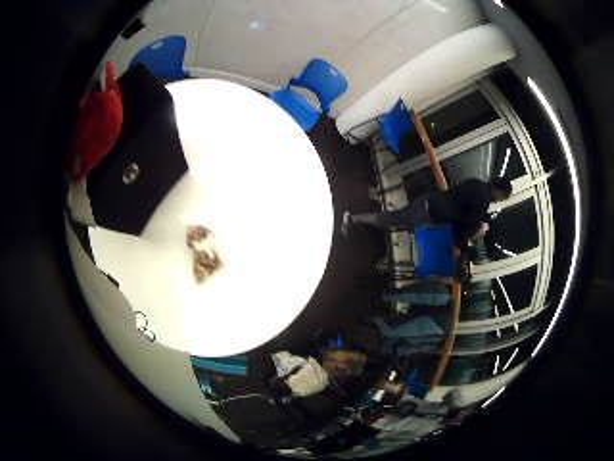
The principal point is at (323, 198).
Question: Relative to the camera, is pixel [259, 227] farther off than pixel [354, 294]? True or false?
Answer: False.

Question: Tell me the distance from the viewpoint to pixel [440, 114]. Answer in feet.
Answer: 6.1 ft.

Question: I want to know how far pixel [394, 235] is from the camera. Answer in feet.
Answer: 7.4 ft.

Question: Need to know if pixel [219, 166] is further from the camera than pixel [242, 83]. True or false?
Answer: False.

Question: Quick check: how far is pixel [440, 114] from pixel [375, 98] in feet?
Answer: 4.8 ft.

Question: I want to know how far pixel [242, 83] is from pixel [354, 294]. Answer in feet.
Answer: 9.6 ft.

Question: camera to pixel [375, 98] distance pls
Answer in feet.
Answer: 5.2 ft.

